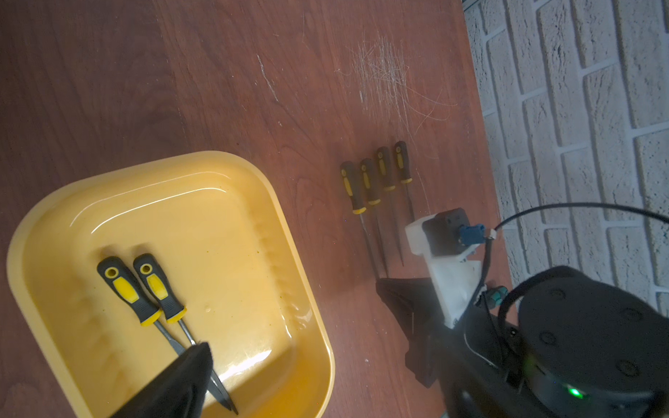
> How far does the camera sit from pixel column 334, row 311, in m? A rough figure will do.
approximately 0.31 m
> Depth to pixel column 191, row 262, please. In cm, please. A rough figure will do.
approximately 23 cm
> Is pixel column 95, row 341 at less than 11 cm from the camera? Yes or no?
no
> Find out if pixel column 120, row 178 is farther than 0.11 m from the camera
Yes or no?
yes
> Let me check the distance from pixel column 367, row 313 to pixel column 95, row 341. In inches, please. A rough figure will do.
approximately 11 in
